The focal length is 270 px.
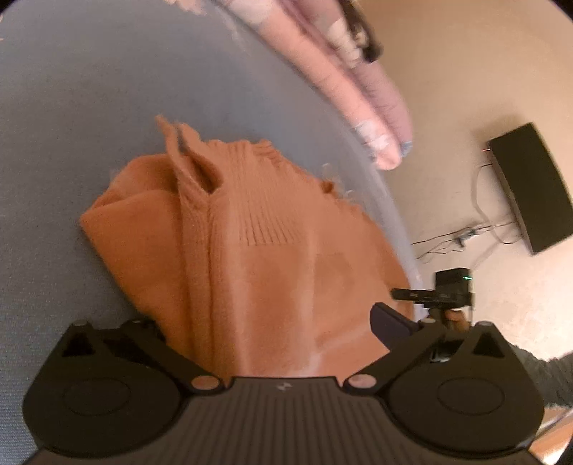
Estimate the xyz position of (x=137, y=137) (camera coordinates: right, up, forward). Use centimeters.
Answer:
(-8.4, 5.9, 13.0)

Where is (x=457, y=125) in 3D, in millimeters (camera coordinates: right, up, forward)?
(1038, 690, 1244)

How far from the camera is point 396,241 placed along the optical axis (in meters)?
0.666

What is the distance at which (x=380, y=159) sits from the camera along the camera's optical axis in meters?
0.947

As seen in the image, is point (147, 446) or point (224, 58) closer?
point (147, 446)

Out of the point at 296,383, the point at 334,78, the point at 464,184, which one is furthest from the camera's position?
the point at 464,184

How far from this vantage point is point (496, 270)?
47.94 inches

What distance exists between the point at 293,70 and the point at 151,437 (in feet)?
2.056

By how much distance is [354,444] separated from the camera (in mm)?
41

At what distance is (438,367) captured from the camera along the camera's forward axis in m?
0.060

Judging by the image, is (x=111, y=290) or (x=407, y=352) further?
(x=111, y=290)

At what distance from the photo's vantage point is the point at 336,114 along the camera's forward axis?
2.193 feet

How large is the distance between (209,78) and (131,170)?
0.163 metres

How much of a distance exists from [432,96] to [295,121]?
1517mm

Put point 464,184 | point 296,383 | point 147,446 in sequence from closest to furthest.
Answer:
point 147,446
point 296,383
point 464,184

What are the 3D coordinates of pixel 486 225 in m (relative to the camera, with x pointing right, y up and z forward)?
(1.159, 0.087, 1.206)

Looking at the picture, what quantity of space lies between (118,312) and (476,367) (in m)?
0.129

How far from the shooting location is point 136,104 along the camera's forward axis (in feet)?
0.444

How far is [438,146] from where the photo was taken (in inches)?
51.94

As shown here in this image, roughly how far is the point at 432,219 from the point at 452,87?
0.887 metres

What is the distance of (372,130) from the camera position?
0.794 meters

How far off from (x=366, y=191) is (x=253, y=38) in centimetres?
39.6

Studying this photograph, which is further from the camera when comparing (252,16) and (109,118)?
(252,16)
